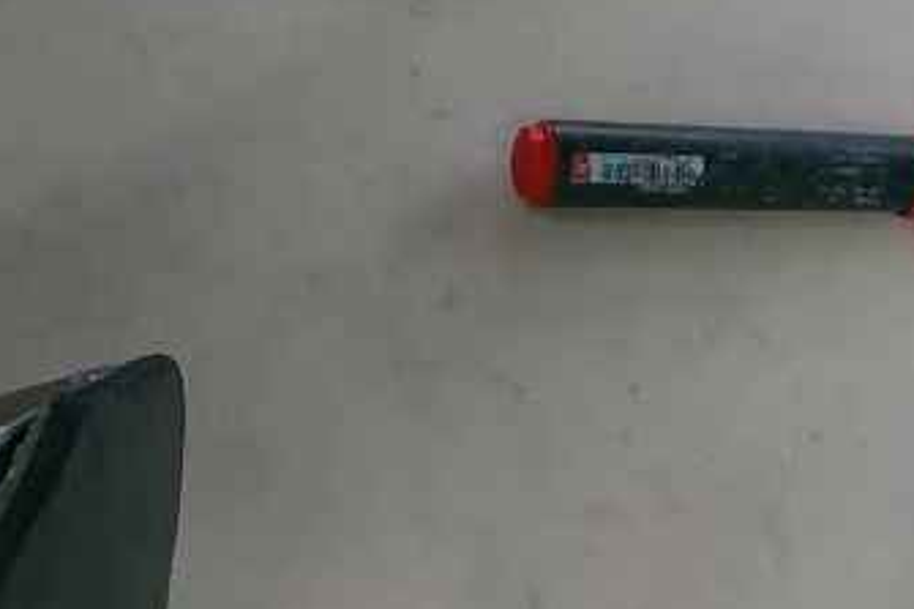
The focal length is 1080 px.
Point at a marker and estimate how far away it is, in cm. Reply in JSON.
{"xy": [765, 167], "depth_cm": 20.5}
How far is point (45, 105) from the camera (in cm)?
18.9
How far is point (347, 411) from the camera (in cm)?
17.6
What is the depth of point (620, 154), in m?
0.20
